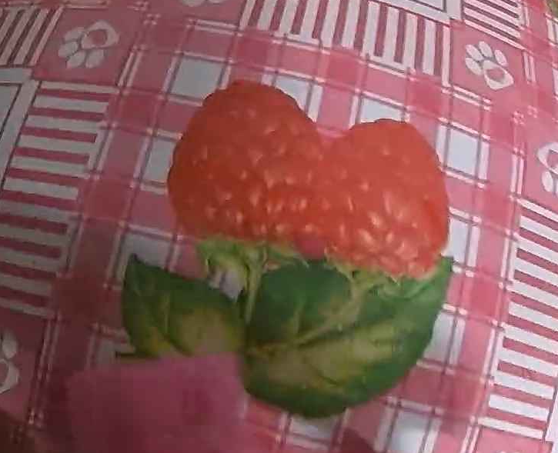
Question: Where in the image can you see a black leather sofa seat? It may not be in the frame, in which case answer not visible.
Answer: not visible

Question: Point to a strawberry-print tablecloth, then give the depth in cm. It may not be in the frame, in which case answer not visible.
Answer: <362, 15>, 14.0 cm

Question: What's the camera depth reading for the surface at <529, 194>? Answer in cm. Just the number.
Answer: 13.2

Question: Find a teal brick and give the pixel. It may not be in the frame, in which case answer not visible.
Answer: not visible

